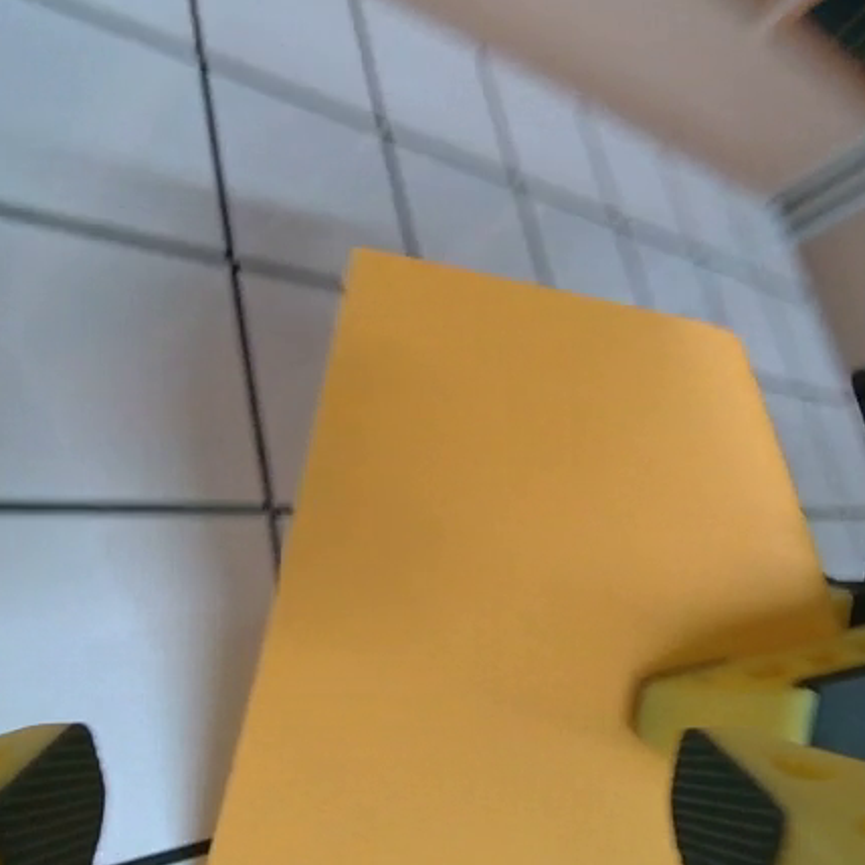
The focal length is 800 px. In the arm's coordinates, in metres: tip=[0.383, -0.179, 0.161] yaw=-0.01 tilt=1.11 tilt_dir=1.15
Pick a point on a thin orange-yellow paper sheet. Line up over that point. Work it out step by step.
Thin orange-yellow paper sheet: pixel (550, 516)
Spot straight below the gripper: (9, 836)
Offset right in the picture ≈ 0.079 m
Offset up in the picture ≈ 0.068 m
Picture right, in the arm's axes = (cos(yaw), sin(yaw)) = (cos(-0.01), sin(-0.01)) = (1.000, -0.010)
Picture up, in the arm's axes = (-sin(yaw), cos(yaw)) = (0.010, 1.000)
Move = offset right × picture right + offset up × picture up = 0.079 × (1.000, -0.010) + 0.068 × (0.010, 1.000) = (0.080, 0.067) m
Target = tip + move = (0.383, -0.179) + (0.080, 0.067) = (0.463, -0.112) m
Length of the move = √(0.080² + 0.067²) = 0.104 m
Lined up already (within 0.02 m)? 0.104 ≥ 0.02, so no
